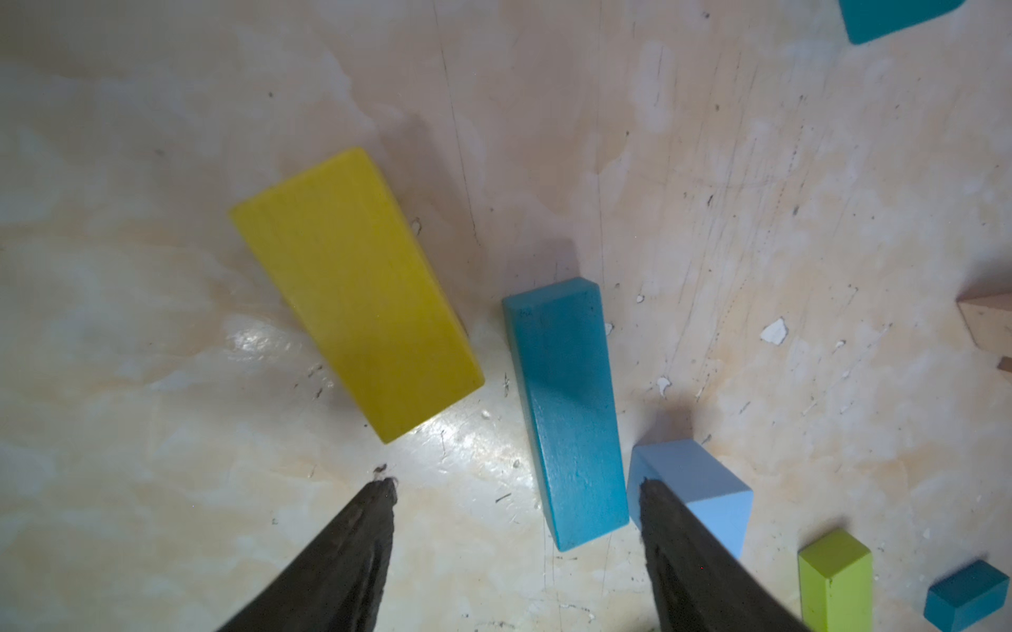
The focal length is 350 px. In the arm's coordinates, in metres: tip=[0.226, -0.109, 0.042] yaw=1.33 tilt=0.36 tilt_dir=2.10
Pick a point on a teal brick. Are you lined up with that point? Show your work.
Teal brick: at (568, 416)
Where the gripper would land: (485, 433)
Error right in the image: about 0.024 m
Error up in the image: about 0.010 m
Image right, in the arm's axes = (cos(yaw), sin(yaw)) = (cos(1.33), sin(1.33)) = (0.238, 0.971)
Image up, in the arm's axes = (-sin(yaw), cos(yaw)) = (-0.971, 0.238)
Move = error right * image right + error up * image up = 0.024 * (0.238, 0.971) + 0.010 * (-0.971, 0.238) = (-0.004, 0.026) m
New position = tip + move = (0.226, -0.109) + (-0.004, 0.026) = (0.222, -0.083) m
Distance to move = sqrt((-0.004)^2 + 0.026^2) = 0.026 m
Lined up (within 0.02 m)? 0.026 >= 0.02, so no
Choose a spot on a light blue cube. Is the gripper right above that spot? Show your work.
Light blue cube: at (706, 493)
Where the gripper would land: (485, 433)
Error right in the image: about 0.071 m
Error up in the image: about -0.018 m
Image right, in the arm's axes = (cos(yaw), sin(yaw)) = (cos(1.33), sin(1.33)) = (0.238, 0.971)
Image up, in the arm's axes = (-sin(yaw), cos(yaw)) = (-0.971, 0.238)
Move = error right * image right + error up * image up = 0.071 * (0.238, 0.971) + (-0.018) * (-0.971, 0.238) = (0.034, 0.065) m
New position = tip + move = (0.226, -0.109) + (0.034, 0.065) = (0.260, -0.044) m
Distance to move = sqrt(0.034^2 + 0.065^2) = 0.073 m
Lined up (within 0.02 m)? 0.073 >= 0.02, so no
